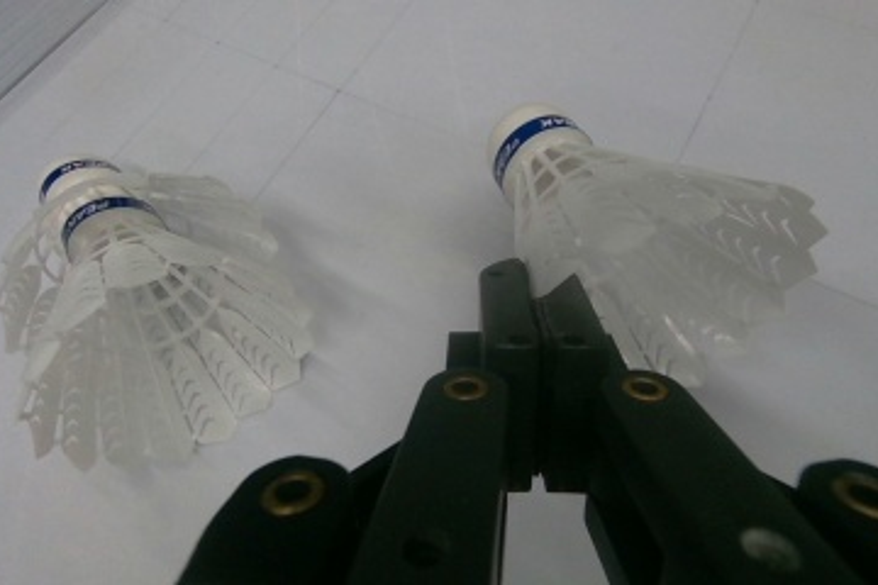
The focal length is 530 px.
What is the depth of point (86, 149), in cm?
19.4
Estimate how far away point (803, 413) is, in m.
0.14
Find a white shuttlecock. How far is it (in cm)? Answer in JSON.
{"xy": [154, 310], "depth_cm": 16.4}
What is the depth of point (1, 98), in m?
0.21
